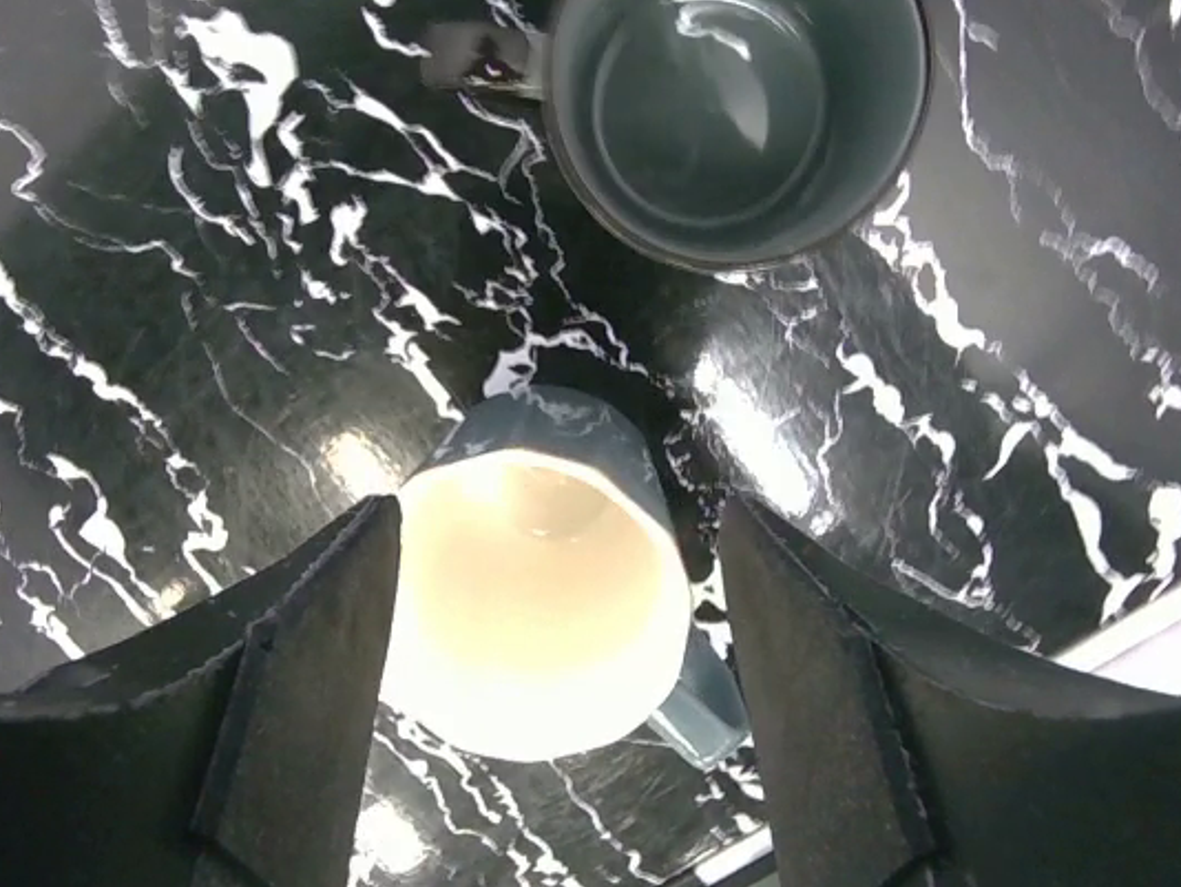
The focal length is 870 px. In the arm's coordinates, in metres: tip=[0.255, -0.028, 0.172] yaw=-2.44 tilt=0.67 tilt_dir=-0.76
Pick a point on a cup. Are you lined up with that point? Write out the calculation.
Cup: pixel (728, 69)
Where the gripper would land if lowered straight down: (602, 365)
Error right in the image ≈ 0.041 m
Error up in the image ≈ 0.099 m
Image right, in the arm's axes = (cos(yaw), sin(yaw)) = (cos(-2.44), sin(-2.44)) = (-0.764, -0.645)
Image up, in the arm's axes = (-sin(yaw), cos(yaw)) = (0.645, -0.764)
Move = error right · image right + error up · image up = 0.041 · (-0.764, -0.645) + 0.099 · (0.645, -0.764) = (0.033, -0.102) m
Target = tip + move = (0.255, -0.028) + (0.033, -0.102) = (0.288, -0.130) m
Length of the move = √(0.033² + (-0.102)²) = 0.107 m
Lined up (within 0.02 m)? 0.107 ≥ 0.02, so no
